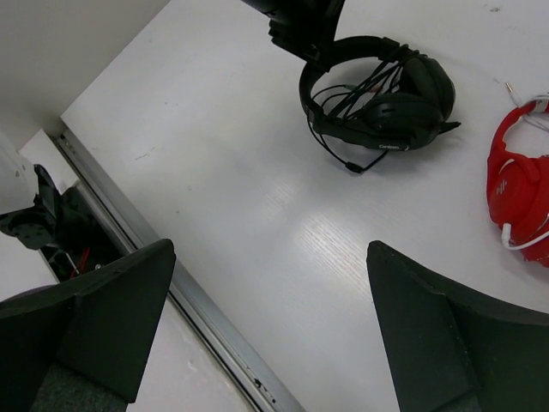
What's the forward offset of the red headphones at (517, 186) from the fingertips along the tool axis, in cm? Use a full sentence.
The along-axis distance from the fingertips to the red headphones at (517, 186) works out to 13.1 cm.
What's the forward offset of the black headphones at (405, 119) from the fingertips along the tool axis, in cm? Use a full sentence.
The along-axis distance from the fingertips to the black headphones at (405, 119) works out to 22.4 cm.
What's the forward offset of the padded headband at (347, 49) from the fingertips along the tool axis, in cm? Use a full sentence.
The along-axis distance from the fingertips to the padded headband at (347, 49) works out to 36.2 cm.
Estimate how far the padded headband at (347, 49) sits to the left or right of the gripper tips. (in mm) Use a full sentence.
Measured left/right from the fingertips, the padded headband at (347, 49) sits 91 mm right.
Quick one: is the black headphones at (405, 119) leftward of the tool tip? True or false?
false
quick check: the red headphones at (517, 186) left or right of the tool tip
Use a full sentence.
To reach the red headphones at (517, 186), the hand has to go right.
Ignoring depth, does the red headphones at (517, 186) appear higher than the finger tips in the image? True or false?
True.
